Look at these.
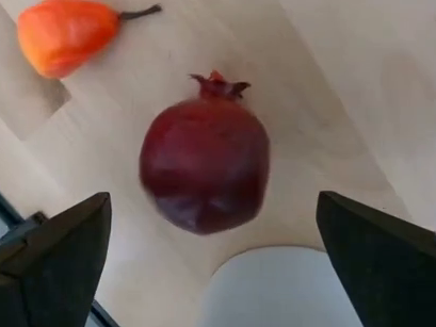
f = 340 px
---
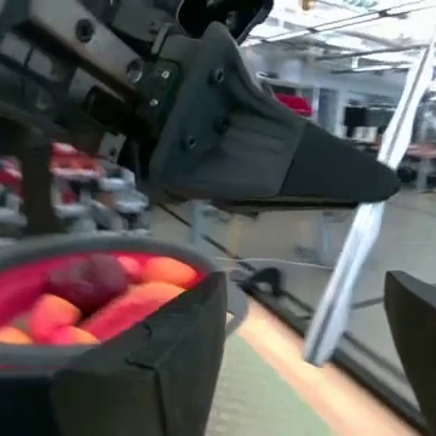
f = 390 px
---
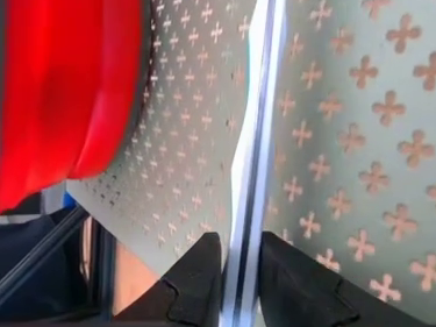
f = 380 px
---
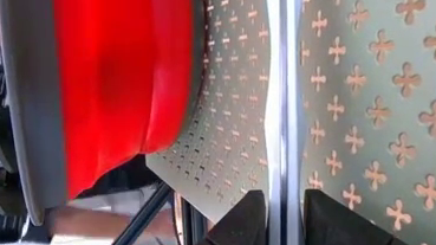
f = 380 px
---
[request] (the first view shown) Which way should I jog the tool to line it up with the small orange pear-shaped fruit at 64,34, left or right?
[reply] left
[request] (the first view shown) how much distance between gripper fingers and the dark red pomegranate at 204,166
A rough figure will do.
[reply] 2 cm
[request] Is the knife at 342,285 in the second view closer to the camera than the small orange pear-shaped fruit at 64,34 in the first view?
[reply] no
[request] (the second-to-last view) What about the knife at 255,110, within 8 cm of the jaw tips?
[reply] yes
